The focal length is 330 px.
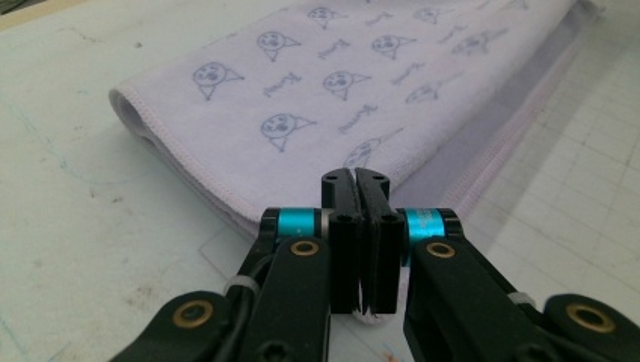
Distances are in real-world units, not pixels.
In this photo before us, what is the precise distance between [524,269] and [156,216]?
0.581 feet

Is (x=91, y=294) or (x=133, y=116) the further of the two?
(x=133, y=116)

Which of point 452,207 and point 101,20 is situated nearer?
point 452,207

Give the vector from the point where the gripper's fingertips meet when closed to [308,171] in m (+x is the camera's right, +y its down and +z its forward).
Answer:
(-0.016, -0.011, 0.060)

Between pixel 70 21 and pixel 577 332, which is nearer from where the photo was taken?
pixel 577 332

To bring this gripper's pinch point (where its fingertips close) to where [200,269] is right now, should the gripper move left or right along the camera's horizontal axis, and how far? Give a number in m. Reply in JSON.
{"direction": "left", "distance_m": 0.064}

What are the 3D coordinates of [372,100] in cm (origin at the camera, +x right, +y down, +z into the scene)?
(3.4, -5.0, 20.5)

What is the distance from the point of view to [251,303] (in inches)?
2.43

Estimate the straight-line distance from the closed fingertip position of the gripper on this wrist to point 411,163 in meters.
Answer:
0.070

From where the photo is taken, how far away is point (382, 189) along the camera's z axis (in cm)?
10.0

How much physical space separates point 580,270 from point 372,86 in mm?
149

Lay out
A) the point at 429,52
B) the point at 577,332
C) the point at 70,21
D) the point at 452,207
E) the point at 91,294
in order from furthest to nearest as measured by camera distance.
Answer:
the point at 70,21, the point at 429,52, the point at 452,207, the point at 91,294, the point at 577,332

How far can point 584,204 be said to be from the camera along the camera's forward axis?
17.2 centimetres

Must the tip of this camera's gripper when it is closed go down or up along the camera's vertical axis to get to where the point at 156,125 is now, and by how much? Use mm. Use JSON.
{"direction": "up", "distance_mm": 36}

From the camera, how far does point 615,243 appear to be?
15.9 centimetres

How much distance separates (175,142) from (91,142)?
0.059 metres

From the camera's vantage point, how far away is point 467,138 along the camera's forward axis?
0.194 meters

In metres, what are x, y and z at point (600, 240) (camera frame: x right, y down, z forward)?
(0.138, 0.030, 0.159)

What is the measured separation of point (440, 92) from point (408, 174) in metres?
0.068

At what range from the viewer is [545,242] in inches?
6.22

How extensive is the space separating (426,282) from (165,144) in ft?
0.490

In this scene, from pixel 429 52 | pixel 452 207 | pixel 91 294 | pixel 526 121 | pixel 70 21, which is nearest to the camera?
pixel 91 294

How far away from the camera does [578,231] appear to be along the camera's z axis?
0.531 feet

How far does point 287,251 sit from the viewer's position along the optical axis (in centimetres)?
7.1

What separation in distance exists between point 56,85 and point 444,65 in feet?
0.860

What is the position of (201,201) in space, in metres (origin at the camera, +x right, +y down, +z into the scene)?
(-0.060, 0.011, 0.167)

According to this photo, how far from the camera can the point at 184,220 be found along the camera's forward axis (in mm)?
160
